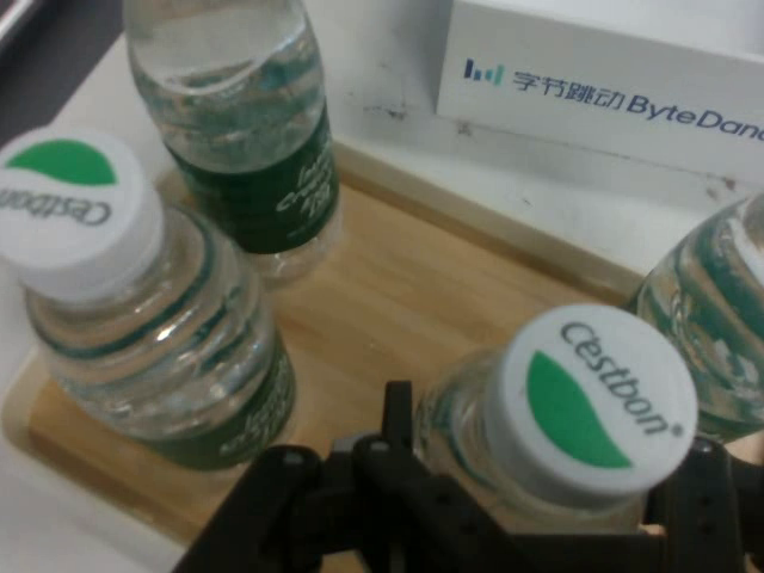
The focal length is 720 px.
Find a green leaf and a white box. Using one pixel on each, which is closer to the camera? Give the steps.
Green leaf: at (65, 160), depth ≈ 13.5 cm
White box: at (653, 80), depth ≈ 30.3 cm
Comparison: 13.5 < 30.3
Closer: green leaf
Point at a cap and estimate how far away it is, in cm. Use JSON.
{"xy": [80, 205], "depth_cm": 13.2}
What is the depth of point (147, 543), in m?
0.29
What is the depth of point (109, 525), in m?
0.29
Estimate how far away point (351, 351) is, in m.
0.31
